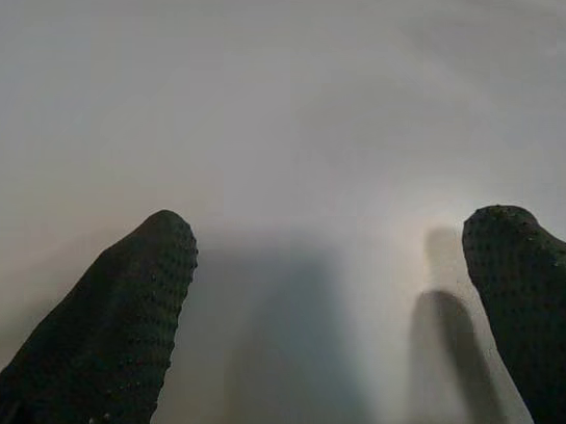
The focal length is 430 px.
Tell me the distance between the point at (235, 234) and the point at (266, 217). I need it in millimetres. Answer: 11 mm
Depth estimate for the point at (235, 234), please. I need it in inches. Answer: 4.6 in
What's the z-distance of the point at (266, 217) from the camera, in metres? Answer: 0.123 m
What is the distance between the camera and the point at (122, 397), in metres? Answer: 0.065 m
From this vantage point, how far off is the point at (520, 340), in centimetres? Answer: 7.6 cm
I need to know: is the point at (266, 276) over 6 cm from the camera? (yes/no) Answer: yes
